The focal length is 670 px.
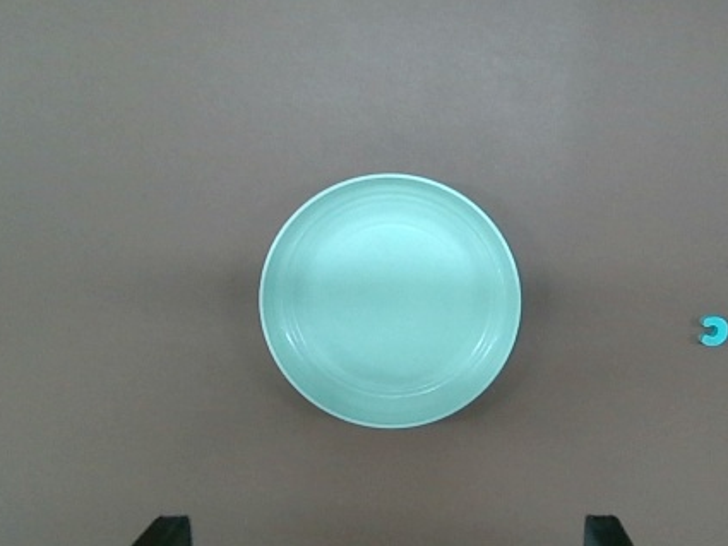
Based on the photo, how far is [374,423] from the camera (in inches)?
20.45

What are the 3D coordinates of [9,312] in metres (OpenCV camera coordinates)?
(-0.281, 0.032, 0.557)

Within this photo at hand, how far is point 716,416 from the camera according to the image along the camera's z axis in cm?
52.1

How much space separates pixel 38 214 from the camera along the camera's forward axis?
542mm

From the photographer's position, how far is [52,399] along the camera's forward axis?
0.567m

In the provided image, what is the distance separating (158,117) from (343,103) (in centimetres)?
14.1

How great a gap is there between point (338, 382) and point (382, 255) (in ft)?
0.353

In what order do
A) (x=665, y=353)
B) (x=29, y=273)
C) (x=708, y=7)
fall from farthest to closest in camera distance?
(x=29, y=273)
(x=665, y=353)
(x=708, y=7)

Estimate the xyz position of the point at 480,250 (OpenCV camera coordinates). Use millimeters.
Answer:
(90, -17, 506)

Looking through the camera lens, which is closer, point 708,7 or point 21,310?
point 708,7

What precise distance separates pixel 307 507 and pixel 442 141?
0.323 metres

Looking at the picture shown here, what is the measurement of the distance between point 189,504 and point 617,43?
1.661 ft

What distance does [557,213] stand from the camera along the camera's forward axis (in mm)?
506

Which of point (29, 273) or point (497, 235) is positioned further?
point (29, 273)

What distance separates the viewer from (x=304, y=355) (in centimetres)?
53.1

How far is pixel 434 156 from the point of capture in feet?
1.666

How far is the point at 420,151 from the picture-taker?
508 millimetres

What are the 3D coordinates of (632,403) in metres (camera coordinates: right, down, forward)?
(0.221, 0.107, 0.525)

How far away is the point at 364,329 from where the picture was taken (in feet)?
1.738

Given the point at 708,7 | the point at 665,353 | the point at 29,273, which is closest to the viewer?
the point at 708,7

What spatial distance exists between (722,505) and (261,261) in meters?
0.437

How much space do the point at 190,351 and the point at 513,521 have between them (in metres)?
0.303

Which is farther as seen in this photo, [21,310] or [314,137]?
[21,310]
